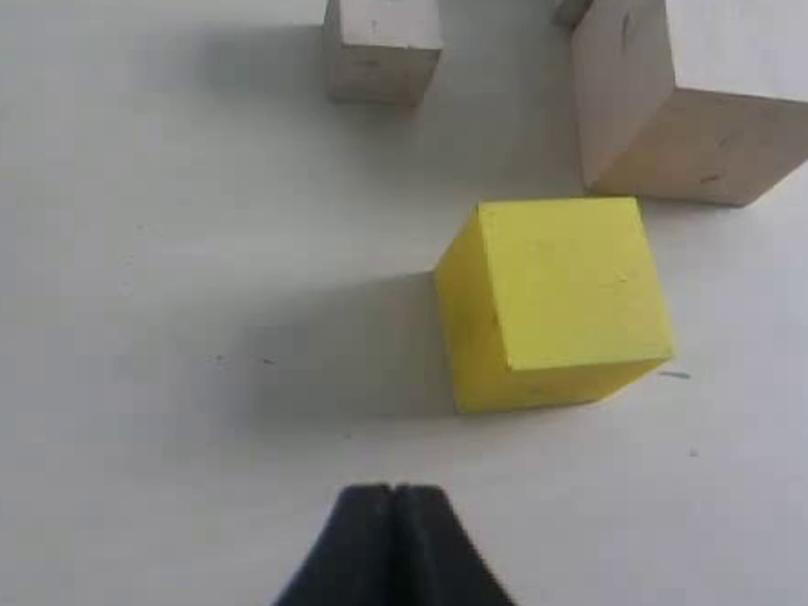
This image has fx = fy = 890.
the yellow cube located at (546, 282) horizontal offset from tool tip: Right: 4.9cm
fingertip move to the slightly smaller wood cube located at (381, 31): Left: 0.6cm, then up: 5.3cm, then forward: 26.0cm
tool tip to the yellow cube located at (546, 282) along axis: 17.9cm
end effector line-up move for the small wood cube located at (708, 90): Right: 11.0cm, then up: 3.5cm
